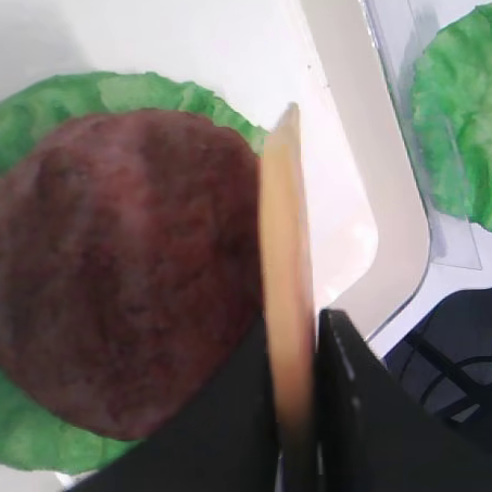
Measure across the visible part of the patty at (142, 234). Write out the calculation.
Real size ≈ 8.4 cm
Edge pixels: (13, 381), (234, 130)
Size in the image = √((234 − 13)² + (381 − 130)²) = 334 px
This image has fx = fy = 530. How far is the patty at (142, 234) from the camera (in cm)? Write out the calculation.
Distance from the camera = focal length × real size / size in the image = 530 × 8.4 / 334 = 13.3 cm
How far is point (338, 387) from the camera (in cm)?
9.2
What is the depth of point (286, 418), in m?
0.084
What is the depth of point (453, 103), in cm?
25.2
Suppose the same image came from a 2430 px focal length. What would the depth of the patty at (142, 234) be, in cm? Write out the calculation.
Distance from the camera = focal length × real size / size in the image = 2430 × 8.4 / 334 = 61.1 cm
